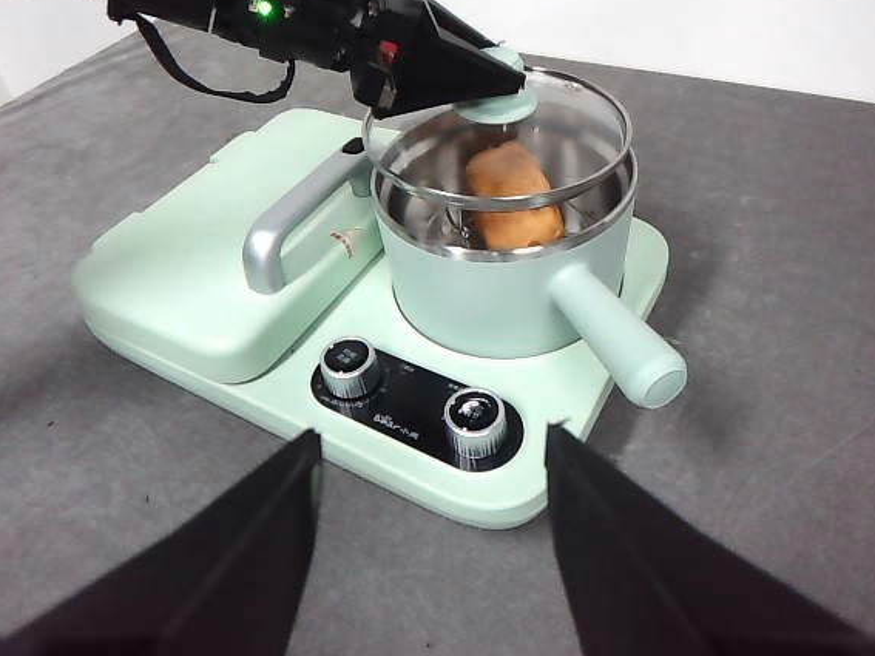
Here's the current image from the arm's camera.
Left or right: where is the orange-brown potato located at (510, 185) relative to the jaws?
Right.
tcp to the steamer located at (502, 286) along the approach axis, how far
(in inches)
9.4 inches.
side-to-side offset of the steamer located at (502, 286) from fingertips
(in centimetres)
3.9 centimetres to the right.
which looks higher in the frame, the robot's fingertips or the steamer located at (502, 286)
The steamer located at (502, 286).
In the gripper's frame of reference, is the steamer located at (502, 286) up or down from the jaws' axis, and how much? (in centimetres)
6.3 centimetres down.
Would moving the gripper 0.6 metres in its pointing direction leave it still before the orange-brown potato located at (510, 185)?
No.
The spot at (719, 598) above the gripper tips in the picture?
No.
